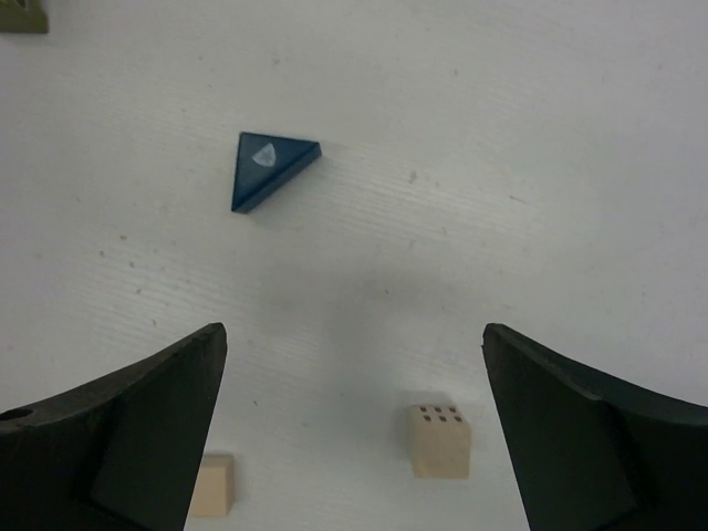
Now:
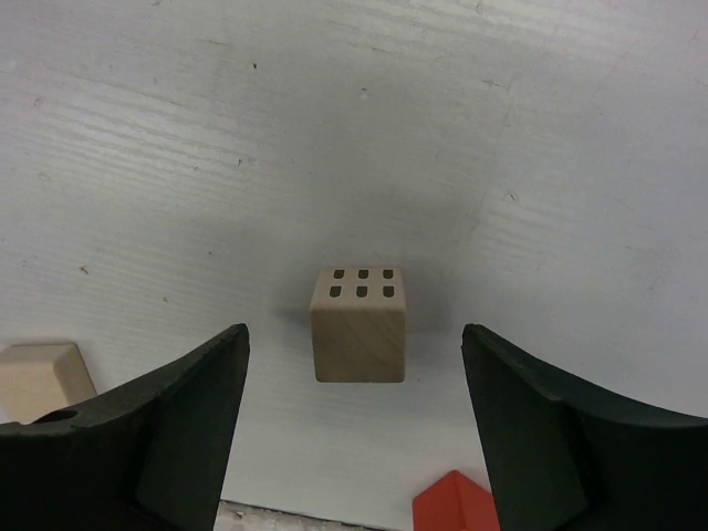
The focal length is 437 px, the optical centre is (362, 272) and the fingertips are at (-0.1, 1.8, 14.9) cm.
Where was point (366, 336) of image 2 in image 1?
[447, 446]
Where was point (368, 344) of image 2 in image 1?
[449, 451]
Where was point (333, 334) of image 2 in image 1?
[428, 444]
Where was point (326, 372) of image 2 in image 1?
[422, 470]
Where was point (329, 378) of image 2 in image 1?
[423, 475]
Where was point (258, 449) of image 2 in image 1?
out of view
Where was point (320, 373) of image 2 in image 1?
[418, 470]
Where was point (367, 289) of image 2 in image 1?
[445, 417]
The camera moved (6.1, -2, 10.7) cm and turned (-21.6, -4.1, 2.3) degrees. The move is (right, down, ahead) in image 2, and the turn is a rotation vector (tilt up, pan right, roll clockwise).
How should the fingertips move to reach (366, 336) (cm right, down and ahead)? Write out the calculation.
Same point in image 1: (447, 446)
Lens distortion: small
Without the rotation = (447, 446) rotated by (21.6, 4.1, -2.3) degrees = (476, 270)
Parallax in x = 476 - 366 = 110 px
Pixels from centre = 476 - 362 = 114 px
Depth = (focal length · move right - pixels from centre · move ahead) / parallax = (437 · 6.1 - 114 · 10.7) / 110 = (2665.7 - 1219.8) / 110 = 1445.9 / 110 = 13.1 cm
Right of the camera = (x - centre x) · depth / focal length = (366 - 362) · 13.1 / 437 = 0.1 cm
Down from the camera = (y - centre y) · depth / focal length = (336 - 272) · 13.1 / 437 = 1.9 cm
Offset = (right, down, depth) - fingertips = (0.1, 1.9, 13.1) - (-0.1, 1.8, 14.9) = (0.2, 0.1, -1.8) cm
Between the fingers? maybe
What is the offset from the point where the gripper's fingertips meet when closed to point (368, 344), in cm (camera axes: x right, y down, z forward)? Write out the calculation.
Same point in image 1: (449, 451)
Lens distortion: small
Without the rotation = (449, 451) rotated by (21.6, 4.1, -2.3) degrees = (478, 275)
Parallax in x = 478 - 368 = 110 px
Pixels from centre = 478 - 362 = 116 px
Depth = (focal length · move right - pixels from centre · move ahead) / parallax = (437 · 6.1 - 116 · 10.7) / 110 = (2665.7 - 1241.2) / 110 = 1424.5 / 110 = 12.9 cm
Right of the camera = (x - centre x) · depth / focal length = (368 - 362) · 12.9 / 437 = 0.2 cm
Down from the camera = (y - centre y) · depth / focal length = (344 - 272) · 12.9 / 437 = 2.1 cm
Offset = (right, down, depth) - fingertips = (0.2, 2.1, 12.9) - (-0.1, 1.8, 14.9) = (0.3, 0.3, -2.0) cm
Between the fingers? maybe
